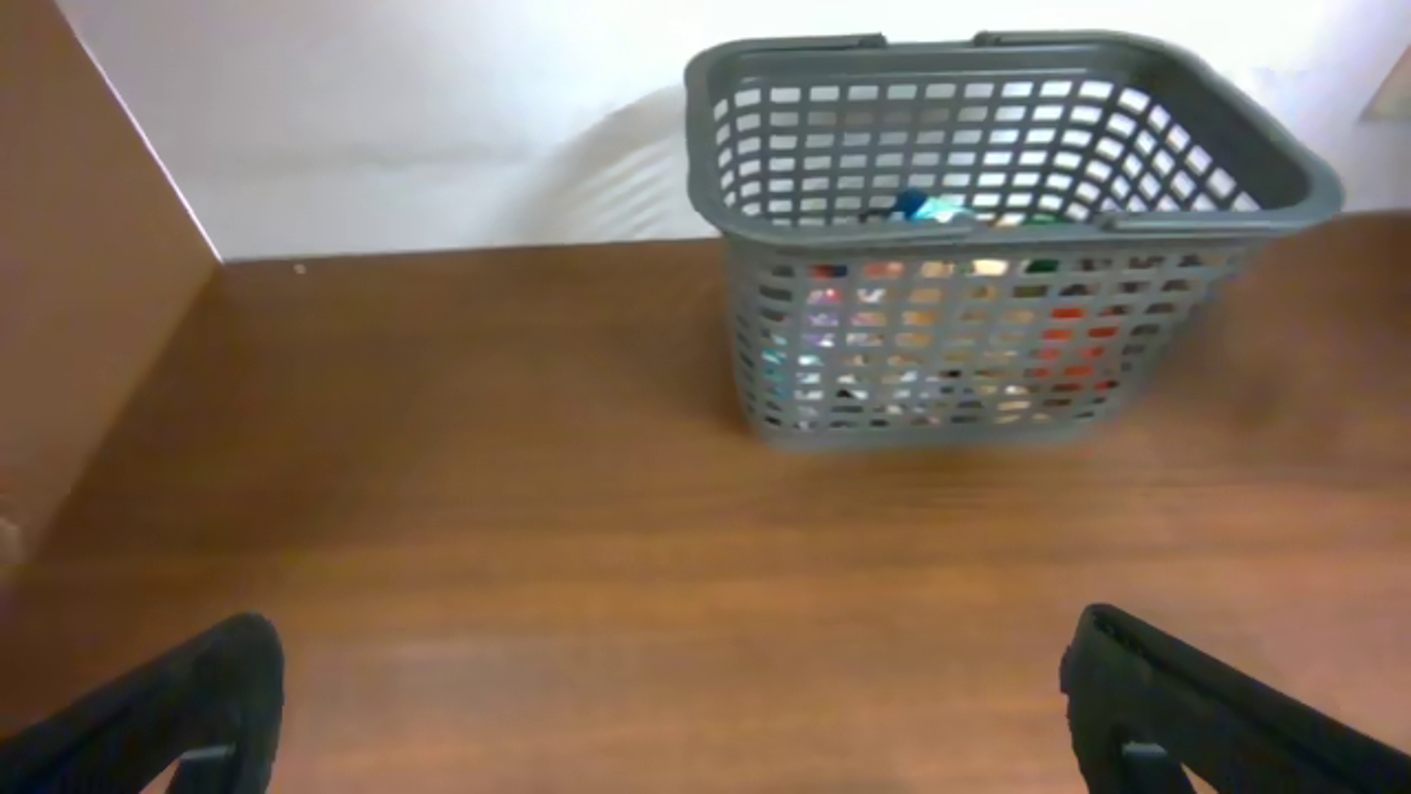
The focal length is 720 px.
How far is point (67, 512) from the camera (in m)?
0.639
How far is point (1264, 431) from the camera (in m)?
0.689
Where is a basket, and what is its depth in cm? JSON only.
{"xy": [973, 329], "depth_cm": 53.5}
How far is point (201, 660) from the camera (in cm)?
8.0
